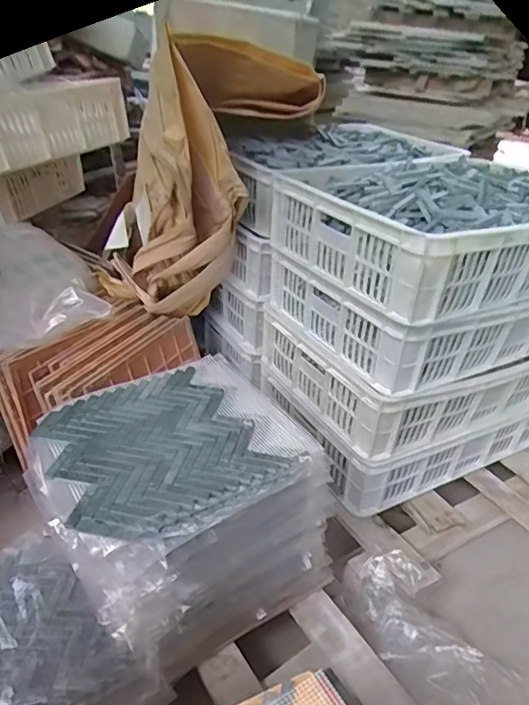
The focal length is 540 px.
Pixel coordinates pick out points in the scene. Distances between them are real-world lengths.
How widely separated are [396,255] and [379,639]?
0.655 metres

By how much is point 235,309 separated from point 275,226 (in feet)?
1.007

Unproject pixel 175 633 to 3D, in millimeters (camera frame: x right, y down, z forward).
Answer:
(-125, 395, 763)

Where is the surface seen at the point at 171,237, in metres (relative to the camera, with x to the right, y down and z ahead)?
(-0.175, -0.217, 1.020)

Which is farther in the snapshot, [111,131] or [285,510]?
[111,131]

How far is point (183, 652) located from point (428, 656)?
40.4 cm

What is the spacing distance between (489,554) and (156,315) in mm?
846

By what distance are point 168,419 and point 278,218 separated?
1.345 ft

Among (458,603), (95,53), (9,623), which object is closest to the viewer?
(9,623)

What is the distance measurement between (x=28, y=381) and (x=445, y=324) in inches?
27.14

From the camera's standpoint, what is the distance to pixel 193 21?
1.121m

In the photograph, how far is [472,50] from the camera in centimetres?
178.6

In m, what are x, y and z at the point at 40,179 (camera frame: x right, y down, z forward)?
(-0.433, -0.335, 1.048)

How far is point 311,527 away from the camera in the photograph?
2.772 ft

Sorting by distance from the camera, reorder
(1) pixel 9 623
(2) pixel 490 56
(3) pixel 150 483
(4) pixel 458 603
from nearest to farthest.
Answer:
(3) pixel 150 483 < (1) pixel 9 623 < (4) pixel 458 603 < (2) pixel 490 56

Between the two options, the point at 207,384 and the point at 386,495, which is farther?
the point at 386,495

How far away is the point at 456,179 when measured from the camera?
90.1cm

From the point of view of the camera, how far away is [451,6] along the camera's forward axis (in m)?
1.735

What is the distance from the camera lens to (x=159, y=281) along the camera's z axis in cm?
110.4

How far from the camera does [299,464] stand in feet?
2.460

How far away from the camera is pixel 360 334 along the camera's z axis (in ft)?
3.002

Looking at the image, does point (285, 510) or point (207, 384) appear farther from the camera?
point (207, 384)

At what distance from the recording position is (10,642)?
757 mm
